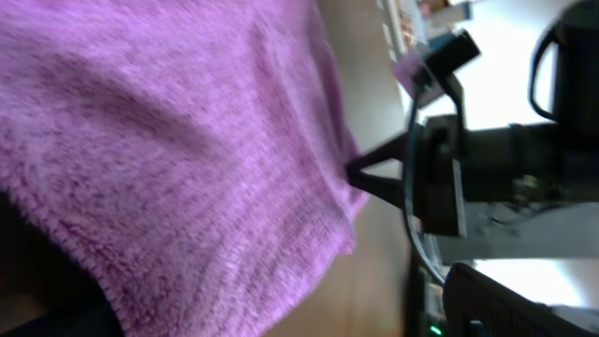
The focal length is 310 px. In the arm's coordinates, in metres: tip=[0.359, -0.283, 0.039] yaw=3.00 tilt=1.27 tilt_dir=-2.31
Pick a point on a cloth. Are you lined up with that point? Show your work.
Cloth: at (178, 148)
Going straight down, the gripper lands at: (207, 281)
Error right in the picture ≈ -0.022 m
Error up in the picture ≈ 0.046 m
Picture right, in the arm's axes = (cos(yaw), sin(yaw)) = (cos(3.00), sin(3.00)) = (-0.990, 0.141)
Picture up, in the arm's axes = (-sin(yaw), cos(yaw)) = (-0.141, -0.990)
Move = error right * picture right + error up * picture up = -0.022 * (-0.990, 0.141) + 0.046 * (-0.141, -0.990) = (0.015, -0.049) m
Goal = tip + move = (0.359, -0.283) + (0.015, -0.049) = (0.374, -0.332) m
Distance to move = sqrt(0.015^2 + (-0.049)^2) = 0.051 m
Lined up (within 0.02 m)? 0.051 >= 0.02, so no
